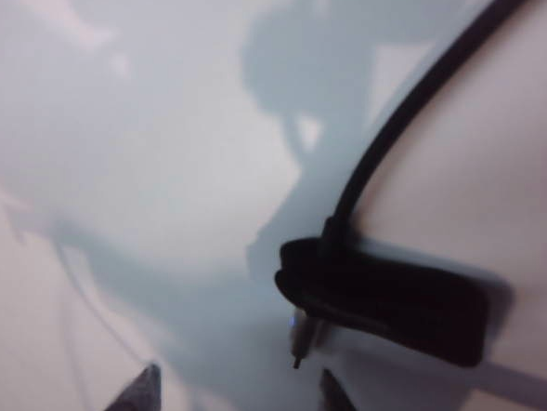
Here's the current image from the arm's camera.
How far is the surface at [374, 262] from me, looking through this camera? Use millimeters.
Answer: 98 millimeters
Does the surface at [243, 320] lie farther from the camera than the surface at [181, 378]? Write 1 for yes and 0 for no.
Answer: 0
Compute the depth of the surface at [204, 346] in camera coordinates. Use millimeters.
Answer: 150 millimeters
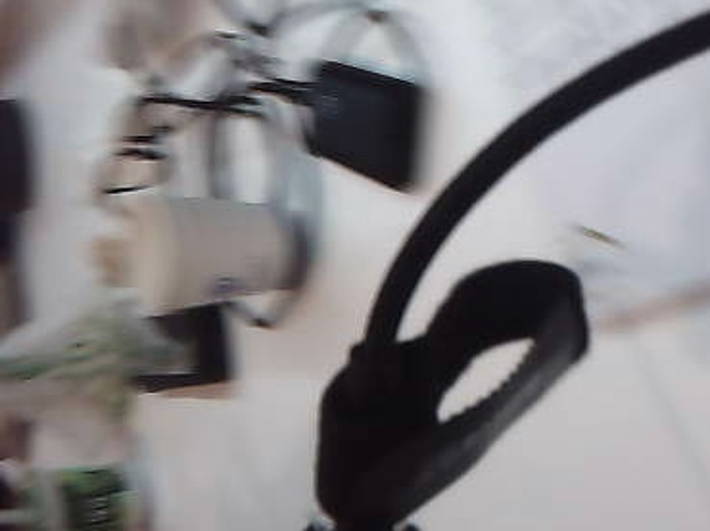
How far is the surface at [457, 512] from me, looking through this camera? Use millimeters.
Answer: 430 millimeters
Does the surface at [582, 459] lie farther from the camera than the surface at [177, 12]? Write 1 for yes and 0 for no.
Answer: 0
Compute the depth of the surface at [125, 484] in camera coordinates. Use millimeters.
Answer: 848 millimeters
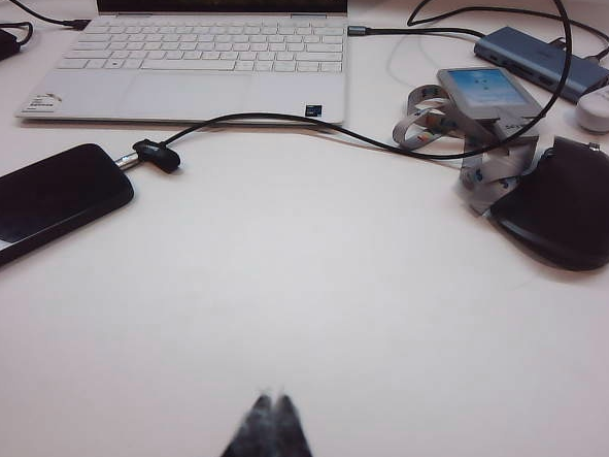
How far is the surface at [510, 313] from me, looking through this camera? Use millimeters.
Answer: 282 millimeters
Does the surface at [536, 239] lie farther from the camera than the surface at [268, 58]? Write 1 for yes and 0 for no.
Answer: 0
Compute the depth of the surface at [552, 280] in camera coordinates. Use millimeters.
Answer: 296 millimeters
